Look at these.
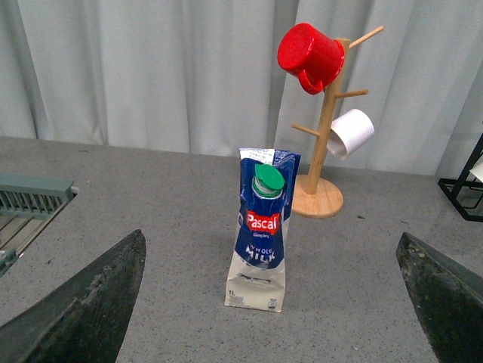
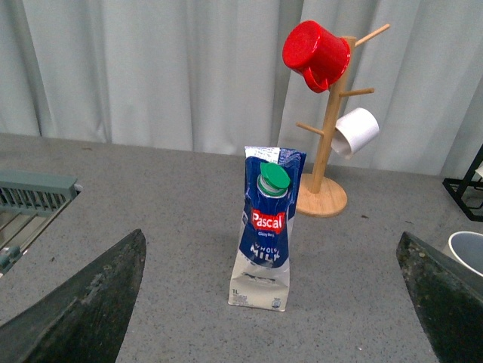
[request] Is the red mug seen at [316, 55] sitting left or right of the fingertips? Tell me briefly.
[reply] Right, that's it.
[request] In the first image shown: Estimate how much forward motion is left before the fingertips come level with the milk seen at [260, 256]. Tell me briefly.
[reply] Estimated 5.9 inches.
